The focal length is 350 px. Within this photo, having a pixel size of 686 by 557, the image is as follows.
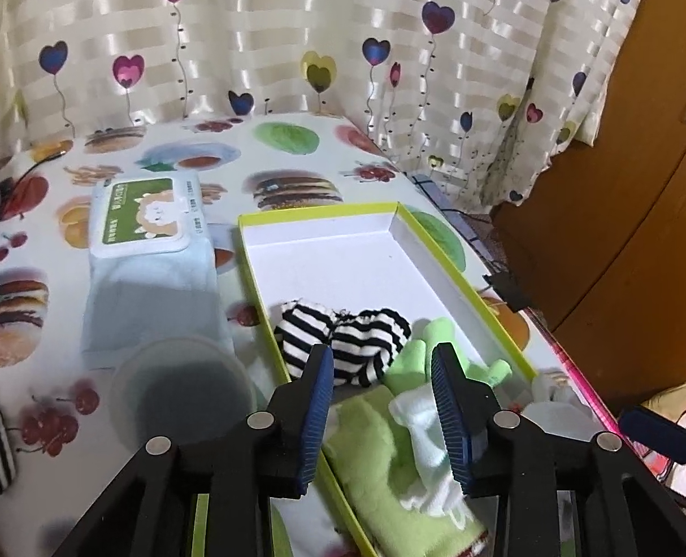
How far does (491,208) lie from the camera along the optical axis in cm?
96.4

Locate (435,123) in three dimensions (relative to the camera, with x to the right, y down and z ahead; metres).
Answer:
(0.194, -0.331, 0.673)

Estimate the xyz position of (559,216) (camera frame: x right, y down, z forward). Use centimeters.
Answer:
(59.3, -16.9, 81.4)

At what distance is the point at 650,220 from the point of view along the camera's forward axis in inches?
22.98

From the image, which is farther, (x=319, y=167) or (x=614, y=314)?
(x=614, y=314)

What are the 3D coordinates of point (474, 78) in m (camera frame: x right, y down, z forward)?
(0.265, -0.416, 0.597)

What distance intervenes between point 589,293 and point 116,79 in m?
1.13

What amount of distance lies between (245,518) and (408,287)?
25.2 cm

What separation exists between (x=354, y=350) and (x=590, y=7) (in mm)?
862

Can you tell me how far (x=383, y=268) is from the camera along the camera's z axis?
0.30 meters

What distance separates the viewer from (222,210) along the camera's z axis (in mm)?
316

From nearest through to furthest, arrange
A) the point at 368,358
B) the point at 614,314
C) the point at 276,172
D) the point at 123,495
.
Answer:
the point at 123,495
the point at 368,358
the point at 276,172
the point at 614,314

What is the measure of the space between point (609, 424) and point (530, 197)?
2.671 feet

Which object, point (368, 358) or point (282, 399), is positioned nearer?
point (282, 399)

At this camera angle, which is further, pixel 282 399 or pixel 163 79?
pixel 163 79

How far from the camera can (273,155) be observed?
403mm

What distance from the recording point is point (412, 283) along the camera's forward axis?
29.4 cm

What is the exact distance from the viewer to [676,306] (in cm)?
55.0

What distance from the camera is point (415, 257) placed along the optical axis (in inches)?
12.23

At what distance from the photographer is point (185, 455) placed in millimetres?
71

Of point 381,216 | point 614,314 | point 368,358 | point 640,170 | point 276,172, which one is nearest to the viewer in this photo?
point 368,358

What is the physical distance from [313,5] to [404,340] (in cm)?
50.2

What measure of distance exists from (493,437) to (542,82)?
2.807ft
